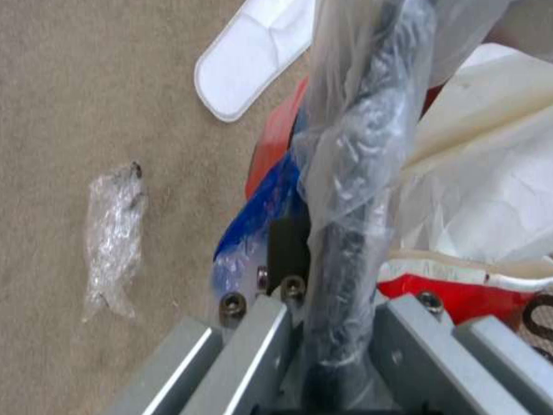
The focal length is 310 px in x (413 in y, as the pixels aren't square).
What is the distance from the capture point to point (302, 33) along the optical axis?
19.15 inches

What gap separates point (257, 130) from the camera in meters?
0.455

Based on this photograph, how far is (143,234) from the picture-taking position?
400 mm

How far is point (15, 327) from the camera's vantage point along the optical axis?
0.348 meters

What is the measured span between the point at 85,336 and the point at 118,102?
22.6cm

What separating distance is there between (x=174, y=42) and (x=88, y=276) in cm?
25.8

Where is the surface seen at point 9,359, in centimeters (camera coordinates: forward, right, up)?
(34.4, -30.3, -13.0)

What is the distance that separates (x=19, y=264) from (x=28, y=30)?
0.215 meters

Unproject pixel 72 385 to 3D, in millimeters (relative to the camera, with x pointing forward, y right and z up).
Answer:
(362, -245, -160)

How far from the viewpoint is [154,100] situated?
416mm

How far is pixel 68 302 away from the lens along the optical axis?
0.367m

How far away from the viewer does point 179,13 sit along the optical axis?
0.436m

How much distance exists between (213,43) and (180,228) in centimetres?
20.4

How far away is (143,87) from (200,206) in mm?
143

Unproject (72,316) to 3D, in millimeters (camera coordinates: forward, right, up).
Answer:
(367, -248, -99)

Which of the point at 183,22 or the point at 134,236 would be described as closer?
the point at 134,236

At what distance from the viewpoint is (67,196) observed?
0.376 metres

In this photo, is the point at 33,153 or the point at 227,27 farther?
the point at 227,27

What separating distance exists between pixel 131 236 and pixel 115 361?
0.397ft

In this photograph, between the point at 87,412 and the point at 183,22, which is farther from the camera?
the point at 183,22

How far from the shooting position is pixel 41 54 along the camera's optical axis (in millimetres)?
379
